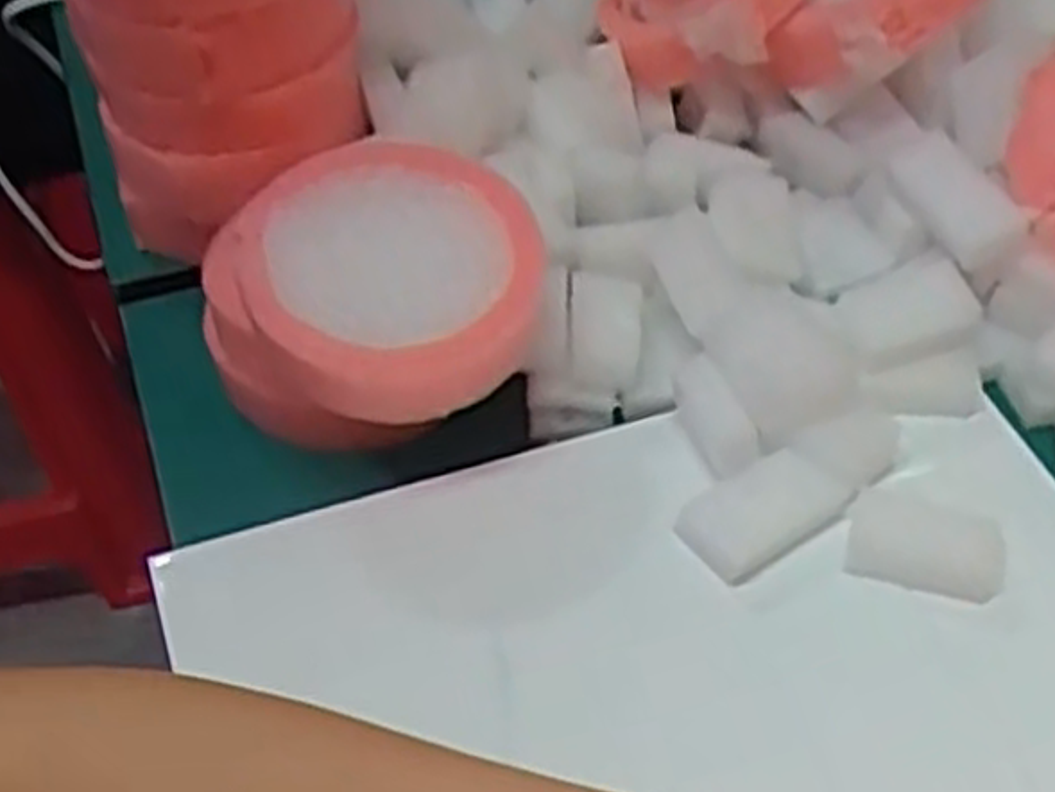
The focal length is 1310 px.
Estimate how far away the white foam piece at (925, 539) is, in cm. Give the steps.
Endpoints: (849, 523), (1006, 564)
Real size ≈ 5.3 cm
Size in the image = √((1006 − 849)² + (564 − 523)²) = 162 px
Depth = focal length × real size / size in the image = 1310 × 5.3 / 162 = 42.9 cm
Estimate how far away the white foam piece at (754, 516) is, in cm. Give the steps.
Endpoints: (698, 556), (824, 470)
Real size ≈ 5.1 cm
Size in the image = √((824 − 698)² + (556 − 470)²) = 153 px
Depth = focal length × real size / size in the image = 1310 × 5.1 / 153 = 43.7 cm
